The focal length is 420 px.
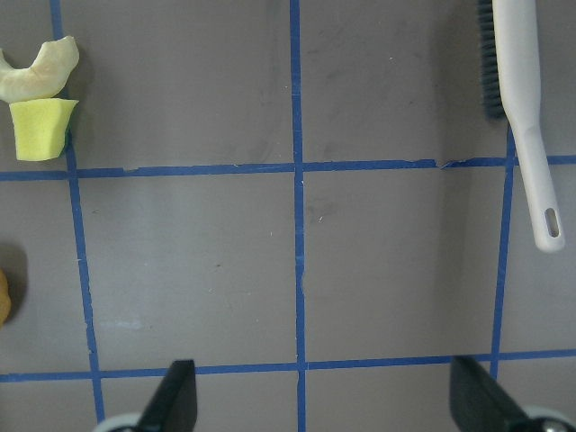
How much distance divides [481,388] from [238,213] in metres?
0.362

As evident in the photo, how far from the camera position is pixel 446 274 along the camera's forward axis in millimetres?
486

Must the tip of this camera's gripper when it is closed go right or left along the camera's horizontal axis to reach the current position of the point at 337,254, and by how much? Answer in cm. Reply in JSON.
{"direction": "right", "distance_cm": 4.3}

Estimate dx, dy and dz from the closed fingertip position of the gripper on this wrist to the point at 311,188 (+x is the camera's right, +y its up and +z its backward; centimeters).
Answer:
(1.3, 9.0, -30.0)

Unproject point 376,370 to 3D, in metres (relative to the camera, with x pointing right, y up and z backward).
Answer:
(0.106, -0.185, -0.506)

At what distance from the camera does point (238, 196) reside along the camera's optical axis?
459 mm

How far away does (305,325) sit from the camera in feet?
1.609

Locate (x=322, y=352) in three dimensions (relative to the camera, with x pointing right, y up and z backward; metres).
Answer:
(0.040, -0.161, -0.498)

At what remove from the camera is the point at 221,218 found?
0.462 m

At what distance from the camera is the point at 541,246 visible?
39.5 centimetres

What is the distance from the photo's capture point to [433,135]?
455 mm

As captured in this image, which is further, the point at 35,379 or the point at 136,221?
the point at 35,379

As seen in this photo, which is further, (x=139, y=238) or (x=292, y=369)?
(x=292, y=369)

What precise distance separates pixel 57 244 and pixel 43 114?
0.142m

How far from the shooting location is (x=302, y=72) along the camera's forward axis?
17.21 inches

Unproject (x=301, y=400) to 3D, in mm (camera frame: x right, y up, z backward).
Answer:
(15, -223, -509)

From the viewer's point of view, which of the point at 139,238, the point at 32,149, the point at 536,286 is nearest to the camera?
the point at 32,149

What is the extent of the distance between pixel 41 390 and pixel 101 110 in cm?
33.6

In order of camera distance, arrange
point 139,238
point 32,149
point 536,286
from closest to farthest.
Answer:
point 32,149 → point 139,238 → point 536,286

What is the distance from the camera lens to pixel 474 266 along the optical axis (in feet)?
1.592

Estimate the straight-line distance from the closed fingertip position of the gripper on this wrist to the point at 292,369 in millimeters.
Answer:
362

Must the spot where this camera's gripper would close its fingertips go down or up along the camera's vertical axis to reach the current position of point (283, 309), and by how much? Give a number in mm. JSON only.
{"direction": "down", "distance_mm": 49}

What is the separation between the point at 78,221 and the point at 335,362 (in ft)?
1.098

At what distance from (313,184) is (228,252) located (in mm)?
122

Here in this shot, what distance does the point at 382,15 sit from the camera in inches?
16.92

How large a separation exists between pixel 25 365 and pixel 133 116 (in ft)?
1.045

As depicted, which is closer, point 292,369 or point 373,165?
point 373,165
